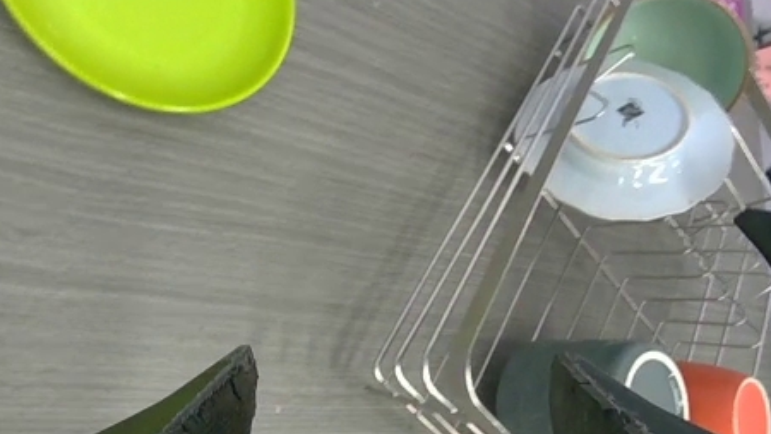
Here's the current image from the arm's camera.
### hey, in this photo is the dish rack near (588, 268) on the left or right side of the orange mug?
Left.

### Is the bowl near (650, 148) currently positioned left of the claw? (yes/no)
No.

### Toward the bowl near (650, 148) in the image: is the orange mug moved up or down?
Up.

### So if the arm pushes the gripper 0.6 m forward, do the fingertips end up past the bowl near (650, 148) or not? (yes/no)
Yes.

